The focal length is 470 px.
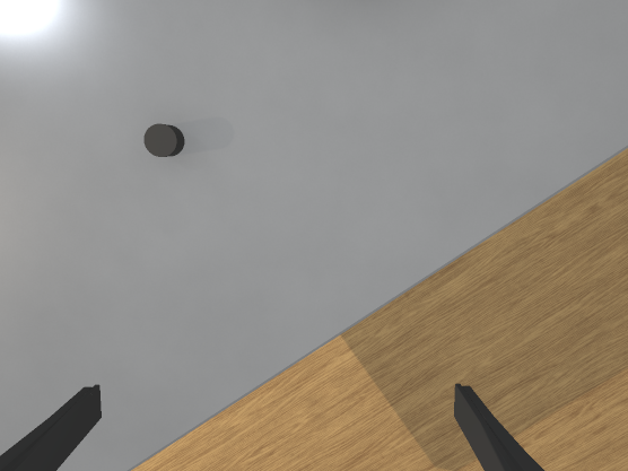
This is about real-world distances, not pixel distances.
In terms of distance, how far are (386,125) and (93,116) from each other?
0.471 feet

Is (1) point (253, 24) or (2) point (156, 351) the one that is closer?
(1) point (253, 24)

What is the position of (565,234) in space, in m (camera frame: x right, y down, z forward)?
(0.631, -0.003, 1.164)

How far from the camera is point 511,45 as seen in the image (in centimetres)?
21.9

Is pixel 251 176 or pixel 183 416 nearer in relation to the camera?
pixel 251 176

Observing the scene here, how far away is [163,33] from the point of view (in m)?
0.22

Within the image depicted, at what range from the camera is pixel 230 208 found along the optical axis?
23.6 cm

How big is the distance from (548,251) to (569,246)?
5.4 cm

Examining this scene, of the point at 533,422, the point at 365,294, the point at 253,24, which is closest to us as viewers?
the point at 253,24

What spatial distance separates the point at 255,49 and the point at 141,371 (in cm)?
17.6

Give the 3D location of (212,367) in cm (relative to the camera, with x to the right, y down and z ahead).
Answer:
(-5.4, 7.0, 25.2)

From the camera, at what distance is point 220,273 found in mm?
242

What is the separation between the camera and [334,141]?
0.23 meters

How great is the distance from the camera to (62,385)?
255mm

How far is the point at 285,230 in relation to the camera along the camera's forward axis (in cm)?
23.7

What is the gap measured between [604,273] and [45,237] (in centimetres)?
129.0

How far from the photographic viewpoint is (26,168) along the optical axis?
233 millimetres

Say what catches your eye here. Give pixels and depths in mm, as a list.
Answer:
- cap (164, 140): 217 mm
